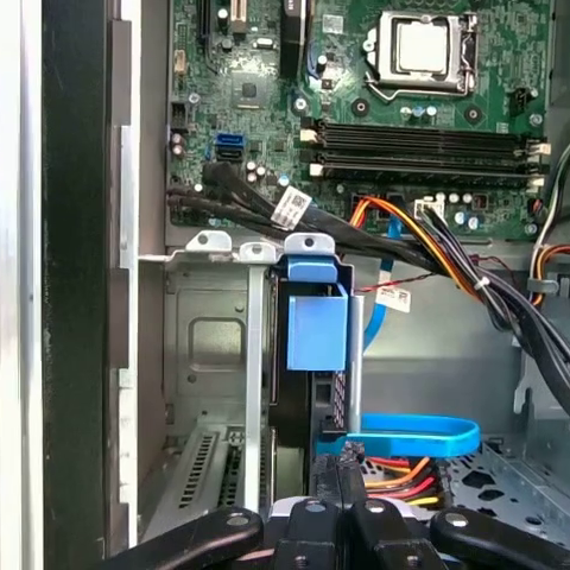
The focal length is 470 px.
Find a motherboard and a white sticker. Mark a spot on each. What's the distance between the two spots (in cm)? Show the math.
Motherboard: pixel (409, 101), depth ≈ 30.2 cm
White sticker: pixel (292, 207), depth ≈ 22.9 cm
Difference across the image ≈ 10.9 cm
Depth difference = 30.2 − 22.9 = 7.3 cm
Straight-line distance = √(difference across the image² + depth difference²) = √(10.9² + 7.3²) = 13.1 cm
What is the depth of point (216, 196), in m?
0.261
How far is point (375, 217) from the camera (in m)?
0.303
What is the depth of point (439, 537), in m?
0.100
